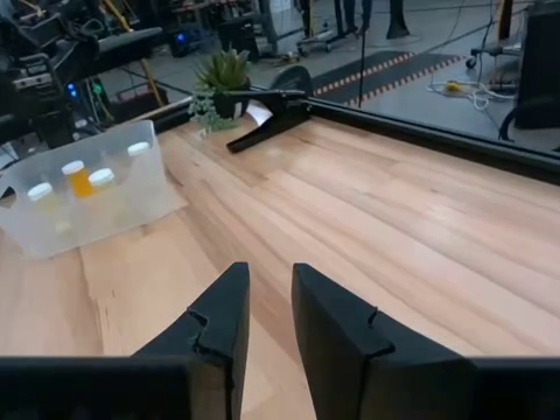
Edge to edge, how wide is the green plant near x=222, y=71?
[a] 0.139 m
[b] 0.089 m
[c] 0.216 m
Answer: b
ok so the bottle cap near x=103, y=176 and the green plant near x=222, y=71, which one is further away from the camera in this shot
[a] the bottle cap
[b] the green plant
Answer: b
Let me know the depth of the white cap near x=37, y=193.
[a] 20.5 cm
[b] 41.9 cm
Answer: b
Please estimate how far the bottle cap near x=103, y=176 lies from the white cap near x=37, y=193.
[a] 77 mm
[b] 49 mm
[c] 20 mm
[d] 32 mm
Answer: a
